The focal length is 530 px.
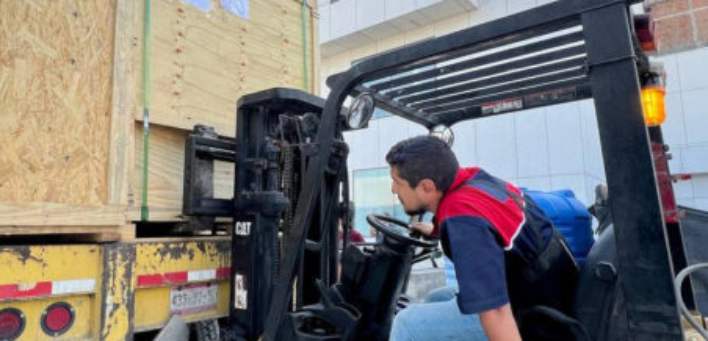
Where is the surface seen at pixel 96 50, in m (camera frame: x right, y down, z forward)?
(-1.39, -0.65, 2.68)

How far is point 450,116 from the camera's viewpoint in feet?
10.2

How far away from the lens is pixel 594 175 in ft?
37.4

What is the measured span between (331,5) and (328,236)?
12.5m

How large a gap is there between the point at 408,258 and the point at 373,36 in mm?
11933

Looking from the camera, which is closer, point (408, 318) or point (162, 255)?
point (408, 318)

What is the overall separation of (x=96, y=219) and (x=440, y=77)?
1902 mm

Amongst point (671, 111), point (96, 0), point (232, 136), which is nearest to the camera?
point (96, 0)

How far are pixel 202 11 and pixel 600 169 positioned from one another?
34.5 ft

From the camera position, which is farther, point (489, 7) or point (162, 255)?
point (489, 7)

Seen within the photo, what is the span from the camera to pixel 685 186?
20213 millimetres

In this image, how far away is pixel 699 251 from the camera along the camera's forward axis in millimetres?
6820

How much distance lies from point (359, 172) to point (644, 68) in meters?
11.8

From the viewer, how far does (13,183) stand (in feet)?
7.54

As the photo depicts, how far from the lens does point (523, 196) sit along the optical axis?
2.24 m

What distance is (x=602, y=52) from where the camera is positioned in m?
1.78

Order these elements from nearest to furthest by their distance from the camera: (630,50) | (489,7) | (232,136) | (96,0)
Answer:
(630,50) < (96,0) < (232,136) < (489,7)

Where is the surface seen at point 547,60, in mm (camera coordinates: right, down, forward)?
(837, -487, 2432)

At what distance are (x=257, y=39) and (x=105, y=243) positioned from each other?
191 centimetres

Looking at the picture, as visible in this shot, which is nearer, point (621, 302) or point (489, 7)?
point (621, 302)

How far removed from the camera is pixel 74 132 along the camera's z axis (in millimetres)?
2535

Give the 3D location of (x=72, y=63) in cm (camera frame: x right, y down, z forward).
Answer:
(-146, -56, 257)

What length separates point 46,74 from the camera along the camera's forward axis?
246 centimetres
